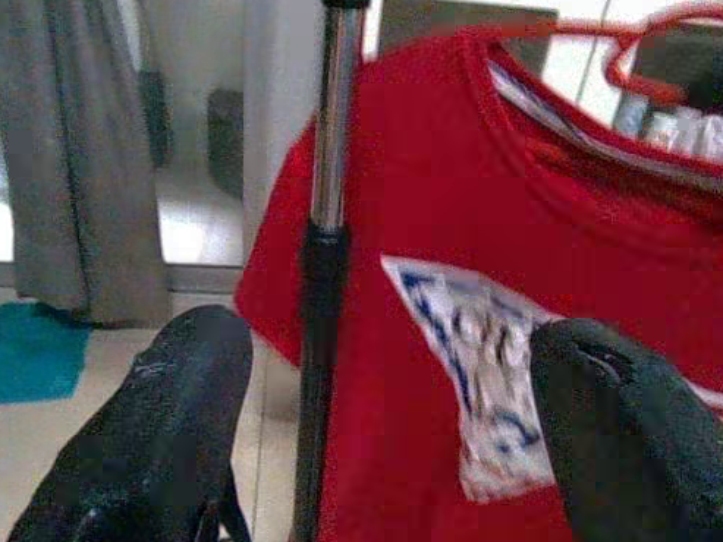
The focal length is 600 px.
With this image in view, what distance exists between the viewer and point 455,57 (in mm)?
352

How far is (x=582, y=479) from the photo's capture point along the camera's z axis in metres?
0.081

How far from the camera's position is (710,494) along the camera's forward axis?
0.061 metres

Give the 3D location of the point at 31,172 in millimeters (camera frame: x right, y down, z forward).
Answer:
(-587, -176, 1049)

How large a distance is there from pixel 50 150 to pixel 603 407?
1142mm

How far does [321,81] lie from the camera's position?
31.5 cm

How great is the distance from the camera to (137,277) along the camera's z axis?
1.204m

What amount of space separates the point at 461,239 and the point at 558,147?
0.298ft

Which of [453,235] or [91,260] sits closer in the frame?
[453,235]

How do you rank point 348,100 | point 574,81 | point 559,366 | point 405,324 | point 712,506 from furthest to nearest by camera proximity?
point 574,81
point 405,324
point 348,100
point 559,366
point 712,506

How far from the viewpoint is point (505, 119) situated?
0.346 m

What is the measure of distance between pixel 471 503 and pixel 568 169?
289 millimetres

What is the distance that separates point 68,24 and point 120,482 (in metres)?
1.093

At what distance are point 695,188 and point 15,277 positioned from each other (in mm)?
1190

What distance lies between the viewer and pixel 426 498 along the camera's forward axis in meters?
0.528

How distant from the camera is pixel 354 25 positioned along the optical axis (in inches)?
11.70

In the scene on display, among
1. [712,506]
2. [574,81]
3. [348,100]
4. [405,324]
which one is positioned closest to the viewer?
[712,506]

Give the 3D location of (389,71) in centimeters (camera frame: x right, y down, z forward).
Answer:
(1.7, -12.2, 37.1)

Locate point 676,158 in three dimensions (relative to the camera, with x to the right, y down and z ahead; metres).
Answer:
(0.159, -0.056, 0.308)

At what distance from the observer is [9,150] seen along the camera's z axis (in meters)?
1.043

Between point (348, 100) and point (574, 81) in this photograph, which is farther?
point (574, 81)

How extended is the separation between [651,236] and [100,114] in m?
0.958

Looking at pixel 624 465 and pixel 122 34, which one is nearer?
pixel 624 465
